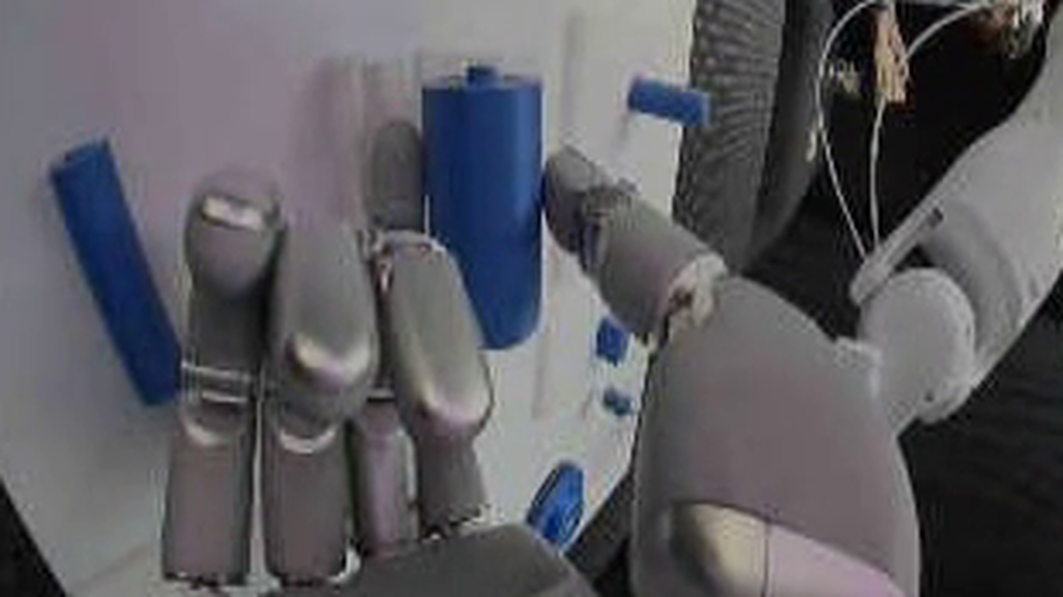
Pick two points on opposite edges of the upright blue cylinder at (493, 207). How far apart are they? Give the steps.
True span: about 3.2 cm
Opposite edges: (426, 207), (540, 207)
Span in the image = 540 - 426 = 114 px
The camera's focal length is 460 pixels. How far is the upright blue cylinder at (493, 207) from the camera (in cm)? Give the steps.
Depth = focal length * true span / span in the image = 460 * 3.2 / 114 = 12.9 cm
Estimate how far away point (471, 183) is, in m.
0.12
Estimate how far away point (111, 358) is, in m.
0.09
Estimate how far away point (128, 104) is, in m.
0.08
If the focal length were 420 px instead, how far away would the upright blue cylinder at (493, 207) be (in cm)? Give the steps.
Depth = focal length * true span / span in the image = 420 * 3.2 / 114 = 11.8 cm
